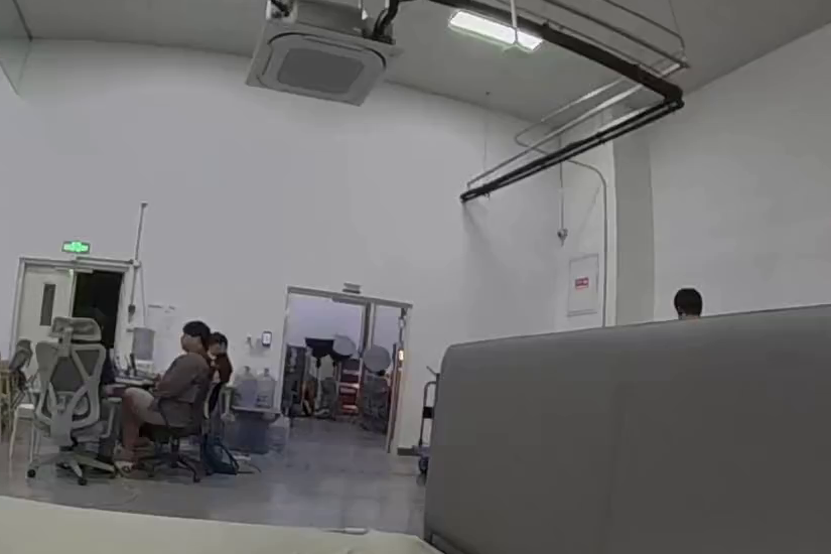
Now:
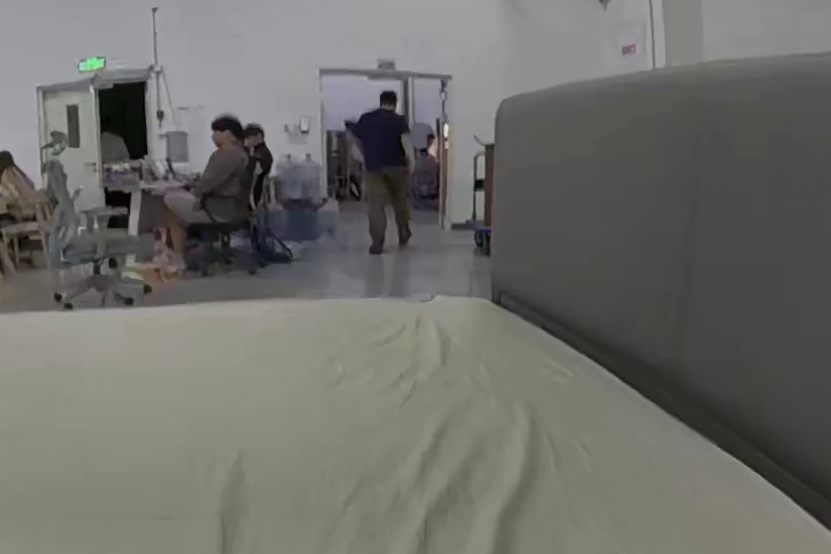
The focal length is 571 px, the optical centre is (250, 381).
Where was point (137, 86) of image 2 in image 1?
[115, 276]
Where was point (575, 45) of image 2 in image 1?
[532, 279]
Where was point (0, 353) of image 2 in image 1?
out of view
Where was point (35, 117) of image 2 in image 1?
[14, 287]
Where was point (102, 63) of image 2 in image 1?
[85, 249]
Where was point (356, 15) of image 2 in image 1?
[329, 238]
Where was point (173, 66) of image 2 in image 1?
[151, 264]
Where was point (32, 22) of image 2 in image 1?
[29, 194]
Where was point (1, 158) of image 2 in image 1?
out of view
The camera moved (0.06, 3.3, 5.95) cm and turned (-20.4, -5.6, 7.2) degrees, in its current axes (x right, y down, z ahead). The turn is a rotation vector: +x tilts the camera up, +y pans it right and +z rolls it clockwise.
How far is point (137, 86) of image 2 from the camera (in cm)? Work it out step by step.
Match in image 1: (115, 276)
Lens distortion: too large to triangulate
Depth by eye ≈ 637.5 cm
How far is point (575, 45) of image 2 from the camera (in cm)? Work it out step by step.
Match in image 1: (532, 279)
Lens distortion: too large to triangulate
Depth by eye ≈ 637.4 cm
